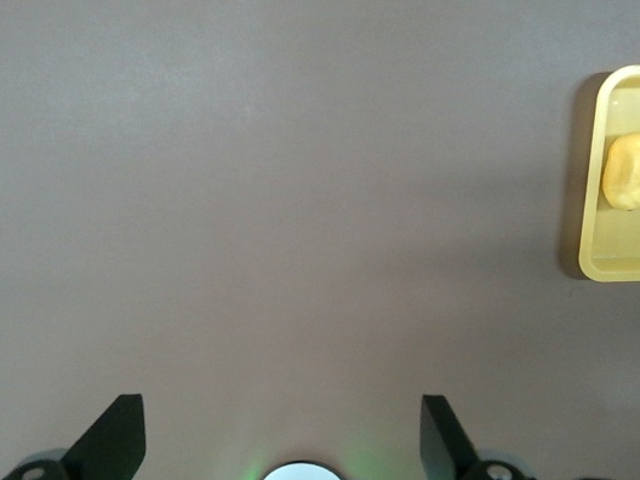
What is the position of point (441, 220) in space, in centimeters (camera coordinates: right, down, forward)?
(15.7, -2.6, 61.1)

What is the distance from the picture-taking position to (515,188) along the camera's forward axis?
600 mm

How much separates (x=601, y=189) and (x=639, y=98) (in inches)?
4.48

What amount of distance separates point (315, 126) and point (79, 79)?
0.302 m

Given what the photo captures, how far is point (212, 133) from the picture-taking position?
59.5cm

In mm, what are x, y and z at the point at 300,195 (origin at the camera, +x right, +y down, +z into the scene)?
(-26, -57, 610)

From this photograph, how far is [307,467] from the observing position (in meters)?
0.688

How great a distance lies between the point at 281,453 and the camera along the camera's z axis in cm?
70.2

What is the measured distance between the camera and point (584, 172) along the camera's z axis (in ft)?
1.946

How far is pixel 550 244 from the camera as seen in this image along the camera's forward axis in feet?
2.015

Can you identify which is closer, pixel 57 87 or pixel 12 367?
pixel 57 87

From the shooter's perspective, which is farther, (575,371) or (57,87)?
(575,371)

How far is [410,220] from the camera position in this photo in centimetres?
61.3

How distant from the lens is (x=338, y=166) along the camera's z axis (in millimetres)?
600

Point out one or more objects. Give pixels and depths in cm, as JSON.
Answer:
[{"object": "potato", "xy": [635, 172], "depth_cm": 55.2}]

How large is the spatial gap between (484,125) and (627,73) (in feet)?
0.542

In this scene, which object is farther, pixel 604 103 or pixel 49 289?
pixel 49 289
